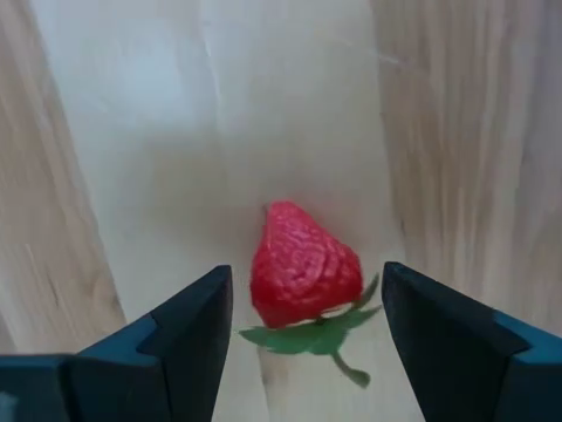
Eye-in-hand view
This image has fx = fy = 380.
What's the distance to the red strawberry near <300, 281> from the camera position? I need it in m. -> Around 0.095 metres.
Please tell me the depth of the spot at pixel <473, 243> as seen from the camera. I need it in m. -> Around 0.121 metres.
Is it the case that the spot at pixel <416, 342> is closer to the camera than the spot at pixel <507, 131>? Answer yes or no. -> Yes.
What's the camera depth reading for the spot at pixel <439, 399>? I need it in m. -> Around 0.076 metres.
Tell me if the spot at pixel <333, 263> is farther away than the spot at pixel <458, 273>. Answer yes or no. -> No.
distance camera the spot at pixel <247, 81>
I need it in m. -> Around 0.105 metres.
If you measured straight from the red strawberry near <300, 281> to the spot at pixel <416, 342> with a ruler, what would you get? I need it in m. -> Around 0.030 metres.
